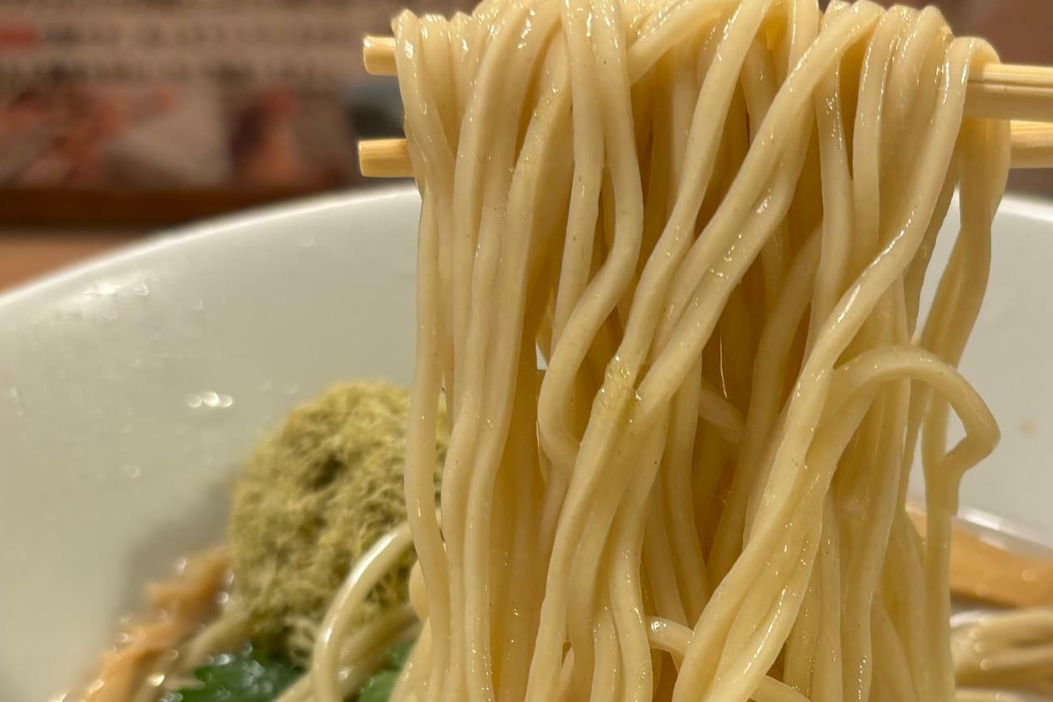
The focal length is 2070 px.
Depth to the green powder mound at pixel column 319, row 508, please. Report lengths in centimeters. 32.9 cm.
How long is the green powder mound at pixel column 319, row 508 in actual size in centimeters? 4.6 cm.
